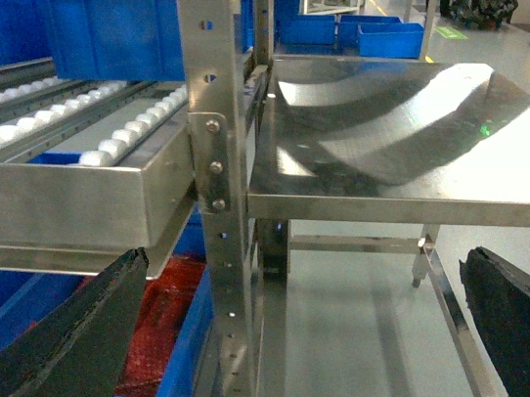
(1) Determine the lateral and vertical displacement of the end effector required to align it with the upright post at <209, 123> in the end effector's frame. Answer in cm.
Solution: 7.3 centimetres left and 9.2 centimetres down.
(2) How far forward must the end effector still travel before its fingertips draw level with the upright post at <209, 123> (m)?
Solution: 0.300 metres.
